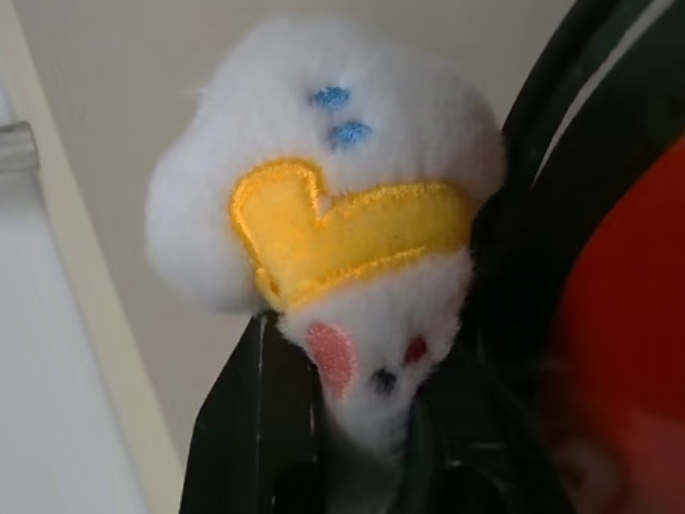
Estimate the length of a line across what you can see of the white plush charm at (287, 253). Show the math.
Actual size: about 4.3 cm
Edge pixels: (148, 197), (457, 322)
Size in the image = sqrt((457 - 148)^2 + (322 - 197)^2) = 333 px
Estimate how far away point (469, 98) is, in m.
0.08
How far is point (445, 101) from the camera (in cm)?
7.4
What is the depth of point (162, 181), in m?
0.08
